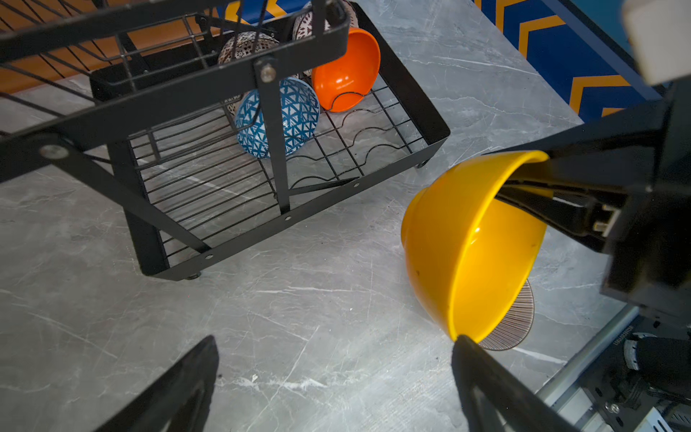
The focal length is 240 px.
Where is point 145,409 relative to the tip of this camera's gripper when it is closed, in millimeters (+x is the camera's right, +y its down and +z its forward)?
(-48, -5, -36)

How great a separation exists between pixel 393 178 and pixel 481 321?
0.259 metres

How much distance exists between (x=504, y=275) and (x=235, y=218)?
314 mm

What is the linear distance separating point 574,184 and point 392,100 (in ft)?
1.193

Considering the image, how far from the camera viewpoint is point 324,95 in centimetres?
38.3

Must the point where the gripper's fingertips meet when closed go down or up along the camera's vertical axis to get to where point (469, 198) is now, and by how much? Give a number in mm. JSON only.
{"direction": "up", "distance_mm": 56}

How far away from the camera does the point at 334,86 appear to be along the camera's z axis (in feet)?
1.283

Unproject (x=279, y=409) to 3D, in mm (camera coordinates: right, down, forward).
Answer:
(-67, 210, 274)

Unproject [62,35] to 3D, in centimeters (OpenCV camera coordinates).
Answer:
(-13.5, -8.1, 11.8)

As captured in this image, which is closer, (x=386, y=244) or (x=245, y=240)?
(x=245, y=240)

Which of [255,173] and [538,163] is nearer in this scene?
[538,163]

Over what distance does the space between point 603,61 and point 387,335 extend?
0.643m

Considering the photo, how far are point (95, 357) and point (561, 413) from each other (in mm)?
561

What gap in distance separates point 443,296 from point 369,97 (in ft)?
1.282

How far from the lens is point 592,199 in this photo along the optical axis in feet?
0.434

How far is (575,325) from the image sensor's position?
340 millimetres

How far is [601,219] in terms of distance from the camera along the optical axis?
134mm

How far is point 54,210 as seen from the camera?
0.318 metres

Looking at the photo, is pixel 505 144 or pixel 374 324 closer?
pixel 374 324

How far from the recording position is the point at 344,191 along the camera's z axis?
12.47 inches

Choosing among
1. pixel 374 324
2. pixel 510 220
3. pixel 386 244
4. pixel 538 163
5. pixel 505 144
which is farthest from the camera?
pixel 505 144

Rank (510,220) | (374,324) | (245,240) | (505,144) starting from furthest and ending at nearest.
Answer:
(505,144)
(374,324)
(245,240)
(510,220)

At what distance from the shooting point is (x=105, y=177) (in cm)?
12.1

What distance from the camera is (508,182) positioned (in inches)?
6.01

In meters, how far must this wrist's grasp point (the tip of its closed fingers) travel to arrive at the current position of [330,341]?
0.230

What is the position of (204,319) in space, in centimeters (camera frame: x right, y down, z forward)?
(-16.4, 12.3, 29.6)

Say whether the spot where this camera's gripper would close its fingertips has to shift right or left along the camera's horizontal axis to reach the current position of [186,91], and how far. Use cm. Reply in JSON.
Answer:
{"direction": "left", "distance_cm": 6.9}
